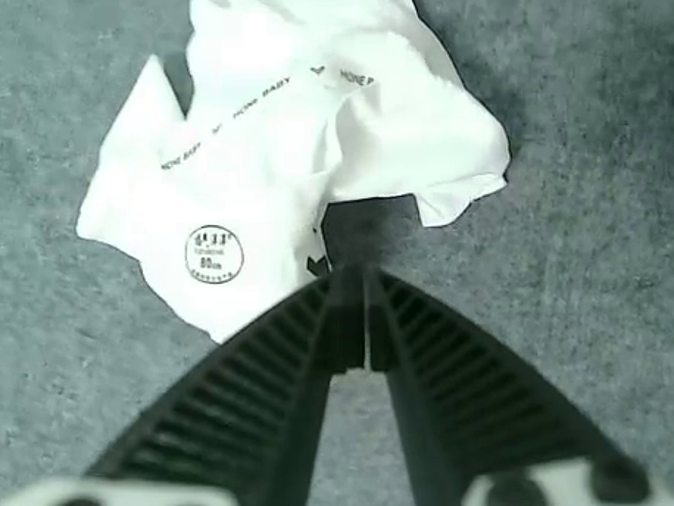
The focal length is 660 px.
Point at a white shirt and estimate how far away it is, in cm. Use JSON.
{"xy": [299, 111], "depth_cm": 24.8}
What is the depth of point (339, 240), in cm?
31.0
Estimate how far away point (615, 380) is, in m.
0.279
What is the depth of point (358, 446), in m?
0.300
